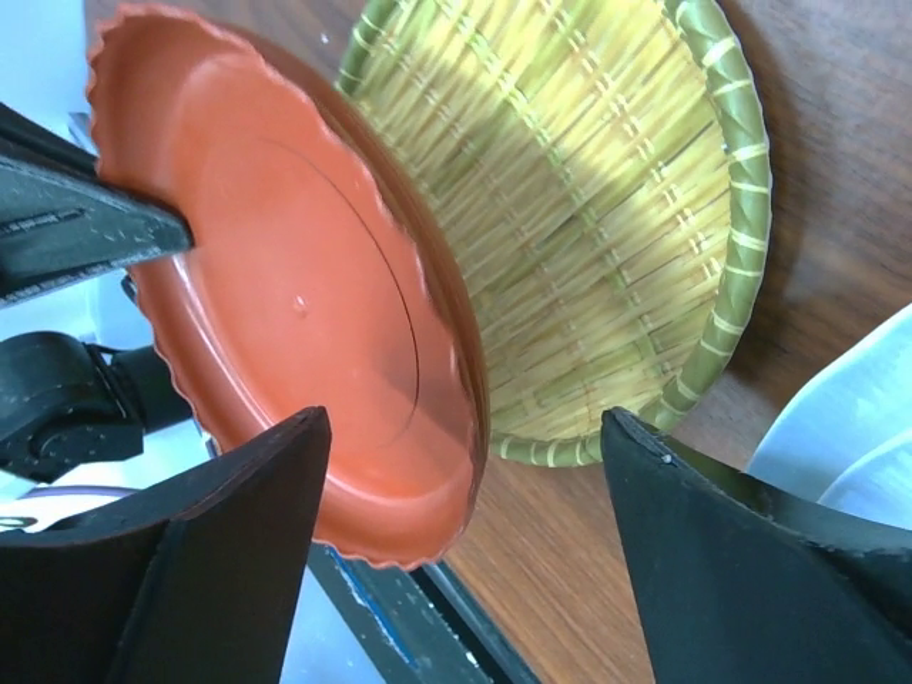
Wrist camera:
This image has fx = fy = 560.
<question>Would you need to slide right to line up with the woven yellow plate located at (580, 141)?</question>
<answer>yes</answer>
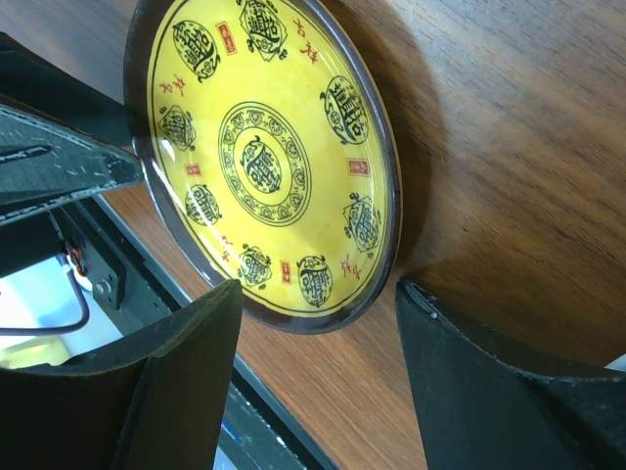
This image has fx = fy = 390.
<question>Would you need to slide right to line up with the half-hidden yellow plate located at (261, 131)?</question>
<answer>no</answer>
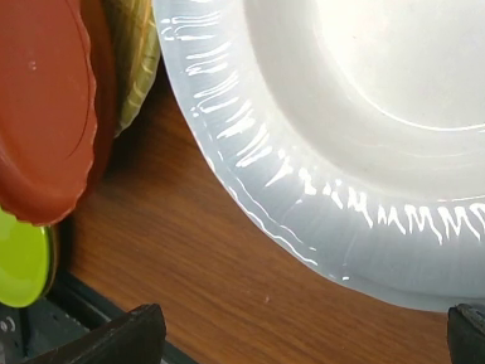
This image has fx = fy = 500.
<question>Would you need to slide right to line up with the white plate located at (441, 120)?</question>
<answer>yes</answer>
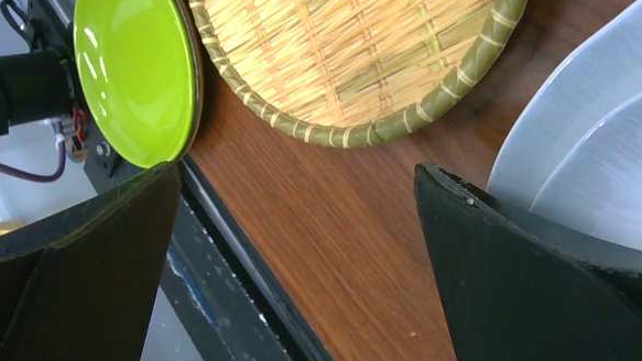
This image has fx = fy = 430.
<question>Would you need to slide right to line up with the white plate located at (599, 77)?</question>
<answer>yes</answer>
